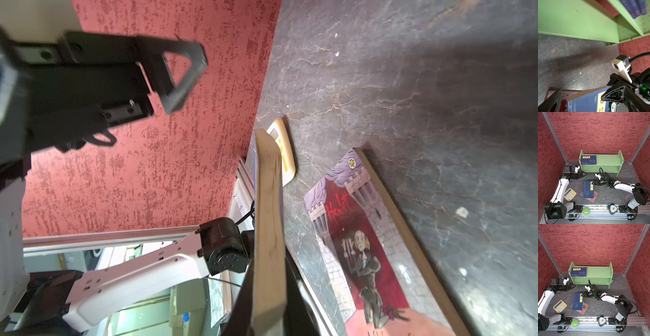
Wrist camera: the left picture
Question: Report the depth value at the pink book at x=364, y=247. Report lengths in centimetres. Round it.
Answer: 22

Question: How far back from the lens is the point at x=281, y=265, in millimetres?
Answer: 73

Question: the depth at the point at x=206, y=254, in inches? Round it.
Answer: 12

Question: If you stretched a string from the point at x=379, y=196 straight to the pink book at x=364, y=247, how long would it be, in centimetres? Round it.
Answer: 6

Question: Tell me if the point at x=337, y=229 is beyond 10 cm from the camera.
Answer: yes

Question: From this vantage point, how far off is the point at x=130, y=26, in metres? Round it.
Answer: 0.41

